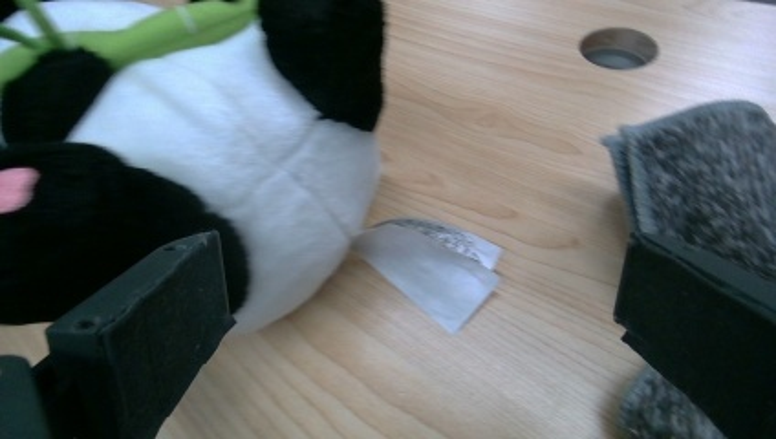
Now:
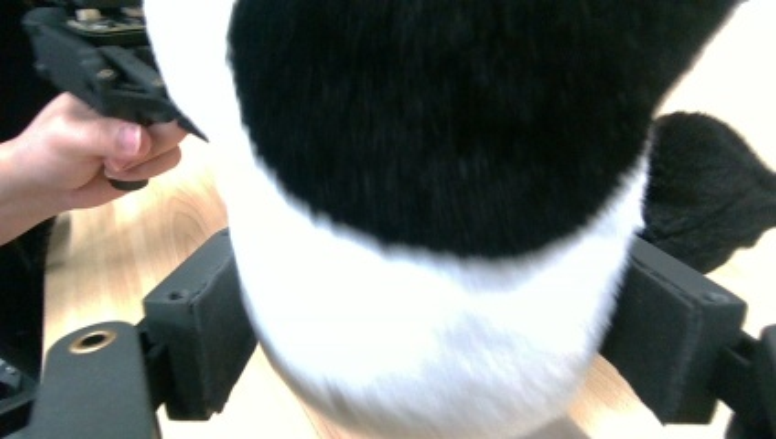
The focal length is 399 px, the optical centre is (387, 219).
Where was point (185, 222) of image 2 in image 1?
out of view
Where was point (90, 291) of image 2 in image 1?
out of view
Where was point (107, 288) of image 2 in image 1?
out of view
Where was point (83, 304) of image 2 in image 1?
out of view
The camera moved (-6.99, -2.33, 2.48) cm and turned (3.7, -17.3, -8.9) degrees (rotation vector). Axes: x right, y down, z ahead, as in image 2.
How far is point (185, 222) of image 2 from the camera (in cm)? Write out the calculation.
In image 1: out of view, so can't triangulate
Estimated depth ≈ 34.6 cm
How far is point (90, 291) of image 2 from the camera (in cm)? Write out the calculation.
In image 1: out of view, so can't triangulate
Estimated depth ≈ 32.1 cm
